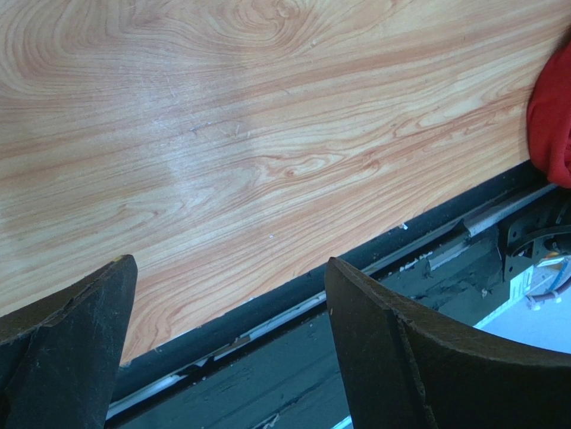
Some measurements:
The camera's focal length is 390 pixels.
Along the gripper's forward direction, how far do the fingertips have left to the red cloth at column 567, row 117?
Moving straight along its axis, the tool tip reaches the level of the red cloth at column 567, row 117 after 19.3 centimeters.
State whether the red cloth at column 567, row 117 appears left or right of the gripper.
Relative to my fingers, the red cloth at column 567, row 117 is on my right.
